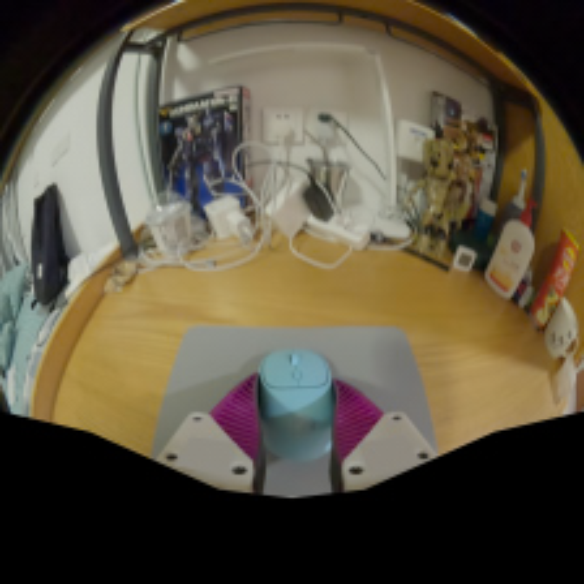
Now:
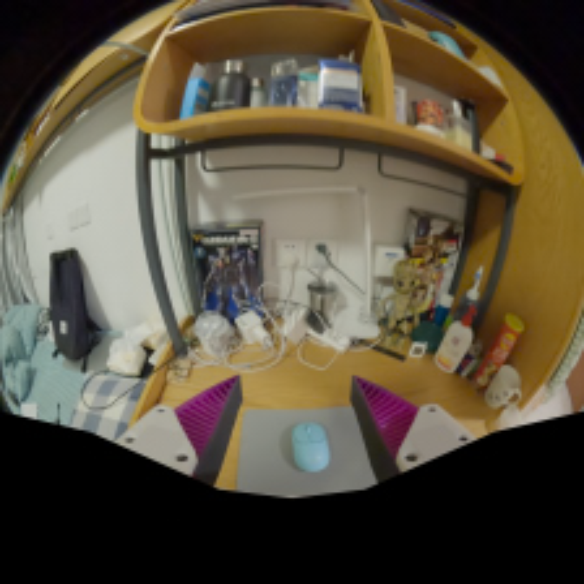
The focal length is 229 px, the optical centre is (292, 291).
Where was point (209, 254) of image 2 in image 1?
[176, 126]
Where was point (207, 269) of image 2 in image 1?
[172, 146]
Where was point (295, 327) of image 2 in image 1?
[286, 204]
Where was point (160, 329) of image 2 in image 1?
hidden
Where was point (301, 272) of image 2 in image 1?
[298, 149]
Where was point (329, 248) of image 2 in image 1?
[336, 118]
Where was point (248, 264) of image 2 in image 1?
[225, 131]
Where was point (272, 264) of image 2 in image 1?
[259, 139]
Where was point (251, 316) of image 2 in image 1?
[227, 201]
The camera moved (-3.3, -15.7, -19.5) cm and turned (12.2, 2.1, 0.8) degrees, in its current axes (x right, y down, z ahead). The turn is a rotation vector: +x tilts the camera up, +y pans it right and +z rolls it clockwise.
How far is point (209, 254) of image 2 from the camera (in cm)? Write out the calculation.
Same point in image 1: (176, 126)
Lens distortion: too large to triangulate
Estimated depth ~ 57.1 cm
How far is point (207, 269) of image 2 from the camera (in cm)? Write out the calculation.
Same point in image 1: (172, 146)
Lens distortion: too large to triangulate
Estimated depth ~ 59.3 cm
